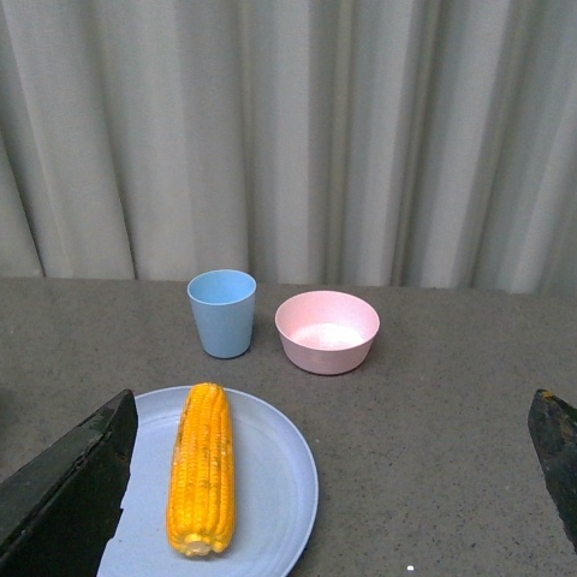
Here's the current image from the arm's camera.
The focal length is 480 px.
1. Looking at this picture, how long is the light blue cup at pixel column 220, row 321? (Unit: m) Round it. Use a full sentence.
The overall length of the light blue cup at pixel column 220, row 321 works out to 0.11 metres.
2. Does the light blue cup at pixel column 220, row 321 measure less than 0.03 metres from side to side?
No
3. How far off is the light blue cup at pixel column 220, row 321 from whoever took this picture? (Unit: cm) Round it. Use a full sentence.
The distance from the camera to the light blue cup at pixel column 220, row 321 is 53 centimetres.
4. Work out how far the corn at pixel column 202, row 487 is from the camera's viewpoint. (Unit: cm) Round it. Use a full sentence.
The corn at pixel column 202, row 487 has a depth from the camera of 35 centimetres.
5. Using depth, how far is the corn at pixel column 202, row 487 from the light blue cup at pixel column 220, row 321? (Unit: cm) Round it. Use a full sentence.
The distance of the corn at pixel column 202, row 487 from the light blue cup at pixel column 220, row 321 is about 21 centimetres.
